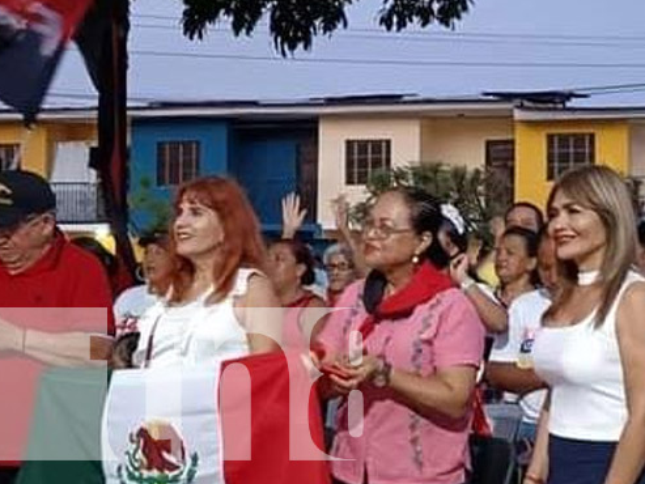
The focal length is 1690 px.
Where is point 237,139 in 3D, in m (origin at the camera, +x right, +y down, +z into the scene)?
(-2.77, -3.34, 55.09)

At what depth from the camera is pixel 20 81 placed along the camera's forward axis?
9710mm

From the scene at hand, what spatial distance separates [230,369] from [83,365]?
2.35ft

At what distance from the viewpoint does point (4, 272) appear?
6.21m

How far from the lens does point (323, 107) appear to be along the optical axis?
174ft

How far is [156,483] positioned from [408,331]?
1.00 meters

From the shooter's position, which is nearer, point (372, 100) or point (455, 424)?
point (455, 424)

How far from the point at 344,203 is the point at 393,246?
2893 millimetres

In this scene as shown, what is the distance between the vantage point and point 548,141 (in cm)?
5035

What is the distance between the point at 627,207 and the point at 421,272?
1.08 metres

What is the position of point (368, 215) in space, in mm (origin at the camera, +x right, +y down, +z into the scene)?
(164, -96, 6061)

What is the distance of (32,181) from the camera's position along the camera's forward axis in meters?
6.22

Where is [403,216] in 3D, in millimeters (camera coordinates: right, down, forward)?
(284, -89, 5915)

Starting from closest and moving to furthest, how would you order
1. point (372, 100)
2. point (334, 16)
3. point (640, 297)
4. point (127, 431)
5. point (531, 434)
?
point (640, 297) → point (127, 431) → point (531, 434) → point (334, 16) → point (372, 100)

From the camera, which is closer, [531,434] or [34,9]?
[531,434]

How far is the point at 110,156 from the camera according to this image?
1072 cm

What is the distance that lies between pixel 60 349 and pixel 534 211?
3684mm

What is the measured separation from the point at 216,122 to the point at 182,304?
4834cm

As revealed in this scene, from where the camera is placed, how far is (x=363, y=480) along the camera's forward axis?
5.80m

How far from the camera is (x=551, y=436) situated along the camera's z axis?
5.14 meters

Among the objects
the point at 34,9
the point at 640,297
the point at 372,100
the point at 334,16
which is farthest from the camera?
the point at 372,100

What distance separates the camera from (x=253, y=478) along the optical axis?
5.72 meters
